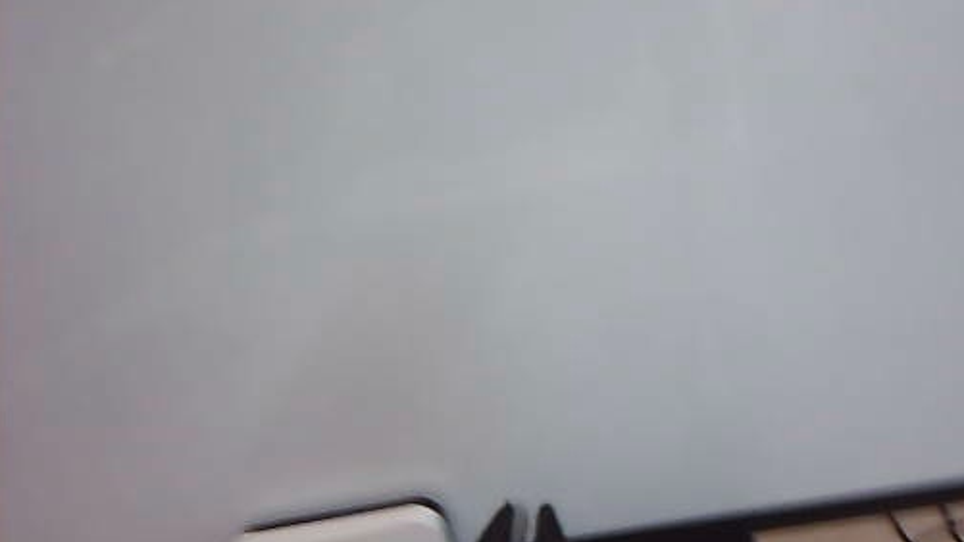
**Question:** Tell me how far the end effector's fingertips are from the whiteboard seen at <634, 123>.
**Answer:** About 13.3 inches.

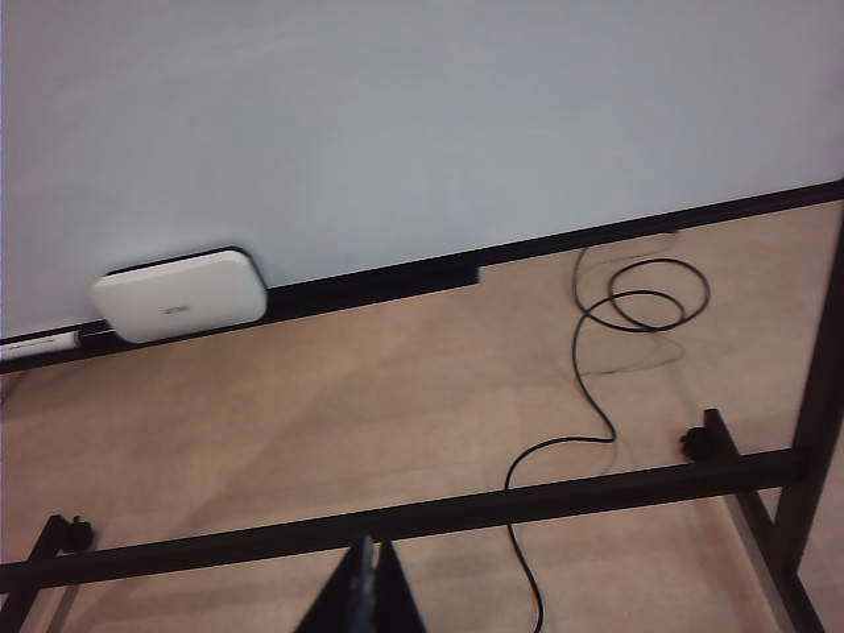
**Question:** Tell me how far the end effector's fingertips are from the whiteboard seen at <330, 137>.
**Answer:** About 14.0 inches.

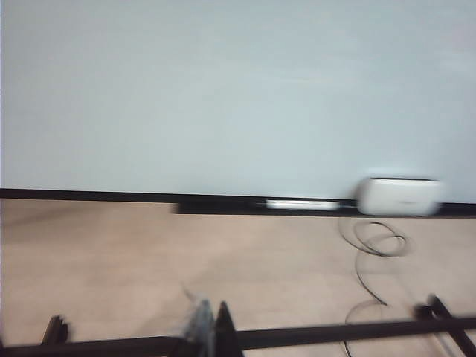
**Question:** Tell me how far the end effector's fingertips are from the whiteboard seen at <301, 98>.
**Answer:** About 16.1 inches.

